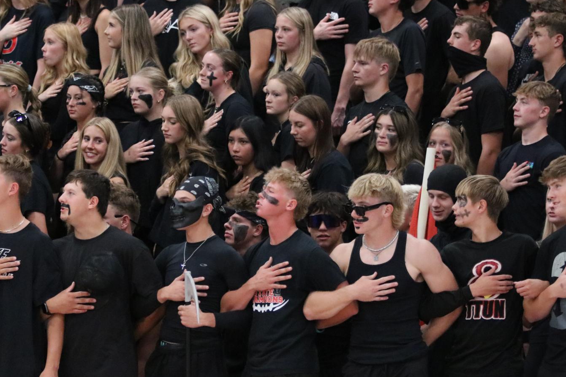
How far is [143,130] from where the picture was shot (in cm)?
1613

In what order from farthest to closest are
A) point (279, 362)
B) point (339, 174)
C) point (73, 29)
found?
point (73, 29) → point (339, 174) → point (279, 362)

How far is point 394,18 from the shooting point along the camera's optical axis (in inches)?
682

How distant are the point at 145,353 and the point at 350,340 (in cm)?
135

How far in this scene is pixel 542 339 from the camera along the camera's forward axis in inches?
486

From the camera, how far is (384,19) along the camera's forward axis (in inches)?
683

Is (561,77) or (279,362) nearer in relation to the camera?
(279,362)

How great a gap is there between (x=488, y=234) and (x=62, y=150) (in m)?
4.64

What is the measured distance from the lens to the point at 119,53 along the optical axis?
57.3ft

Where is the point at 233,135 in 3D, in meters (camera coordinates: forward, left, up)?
(14.93, 0.31, 0.33)

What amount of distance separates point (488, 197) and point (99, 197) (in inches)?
81.3

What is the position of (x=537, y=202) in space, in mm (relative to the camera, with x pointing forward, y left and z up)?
(14543, -1540, -84)

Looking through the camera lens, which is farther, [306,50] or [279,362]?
[306,50]

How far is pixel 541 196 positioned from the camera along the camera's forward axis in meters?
14.5

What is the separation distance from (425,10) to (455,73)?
76 centimetres

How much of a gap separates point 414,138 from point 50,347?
3448 mm

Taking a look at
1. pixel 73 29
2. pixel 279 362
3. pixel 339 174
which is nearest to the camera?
pixel 279 362

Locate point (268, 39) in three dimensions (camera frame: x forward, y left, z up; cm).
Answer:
(1750, 11, 109)

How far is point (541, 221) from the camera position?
1463cm

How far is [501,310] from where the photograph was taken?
40.2 feet

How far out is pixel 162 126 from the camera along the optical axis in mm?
15328

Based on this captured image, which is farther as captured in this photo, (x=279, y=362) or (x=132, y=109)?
(x=132, y=109)

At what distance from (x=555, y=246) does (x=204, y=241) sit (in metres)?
1.91
